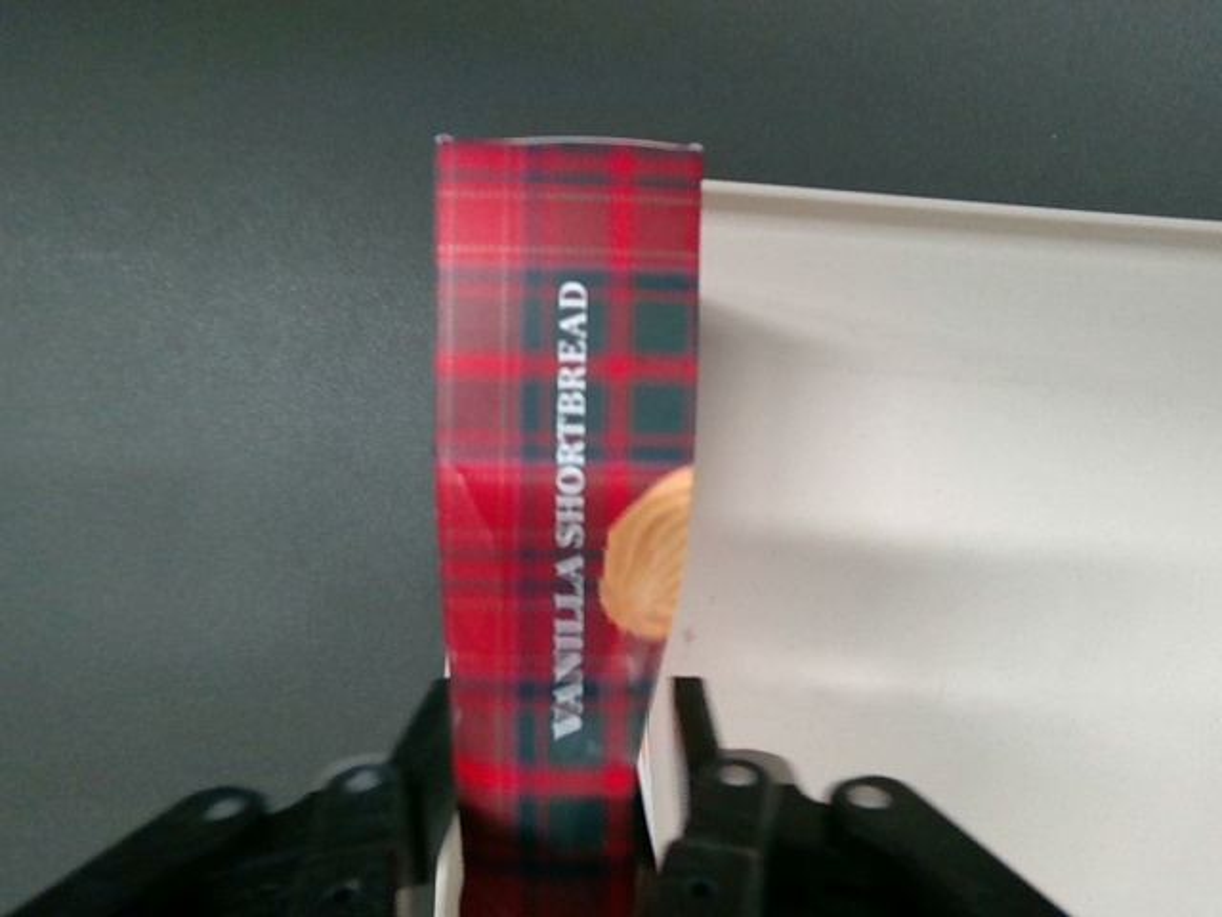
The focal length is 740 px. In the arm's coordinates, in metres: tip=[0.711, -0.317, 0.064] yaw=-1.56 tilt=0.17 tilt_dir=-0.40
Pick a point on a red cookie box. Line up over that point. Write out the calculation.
Red cookie box: pixel (568, 516)
Spot straight below the gripper: (561, 705)
Offset right in the image ~ 0.002 m
Offset up in the image ~ 0.046 m
Image right, in the arm's axes = (cos(yaw), sin(yaw)) = (cos(-1.56), sin(-1.56)) = (0.011, -1.000)
Image up, in the arm's axes = (-sin(yaw), cos(yaw)) = (1.000, 0.011)
Move = offset right * image right + offset up * image up = 0.002 * (0.011, -1.000) + 0.046 * (1.000, 0.011) = (0.046, -0.001) m
New position = tip + move = (0.711, -0.317) + (0.046, -0.001) = (0.757, -0.318) m
Length of the move = sqrt(0.046**2 + (-0.001)**2) = 0.046 m
Lined up already (within 0.02 m)? 0.046 >= 0.02, so no
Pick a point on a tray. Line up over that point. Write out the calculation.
Tray: pixel (955, 535)
Spot straight below the gripper: (561, 705)
Offset right in the image ~ 0.119 m
Offset up in the image ~ 0.030 m
Image right, in the arm's axes = (cos(yaw), sin(yaw)) = (cos(-1.56), sin(-1.56)) = (0.011, -1.000)
Image up, in the arm's axes = (-sin(yaw), cos(yaw)) = (1.000, 0.011)
Move = offset right * image right + offset up * image up = 0.119 * (0.011, -1.000) + 0.030 * (1.000, 0.011) = (0.031, -0.119) m
New position = tip + move = (0.711, -0.317) + (0.031, -0.119) = (0.742, -0.436) m
Length of the move = sqrt(0.031**2 + (-0.119)**2) = 0.123 m
Lined up already (within 0.02 m)? 0.123 >= 0.02, so no
